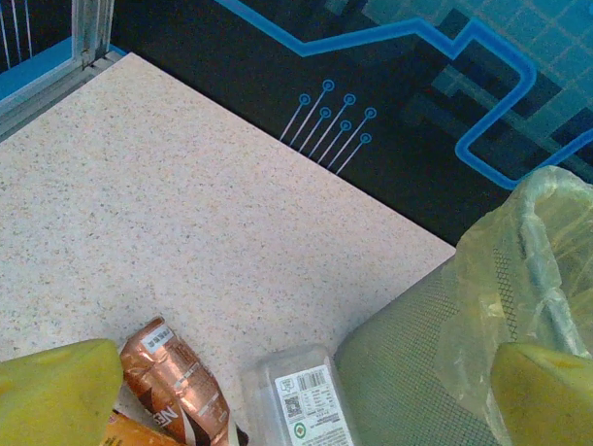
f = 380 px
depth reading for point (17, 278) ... 344 mm.
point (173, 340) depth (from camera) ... 319 mm.
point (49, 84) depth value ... 492 mm.
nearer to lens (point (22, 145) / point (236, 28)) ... Point (22, 145).
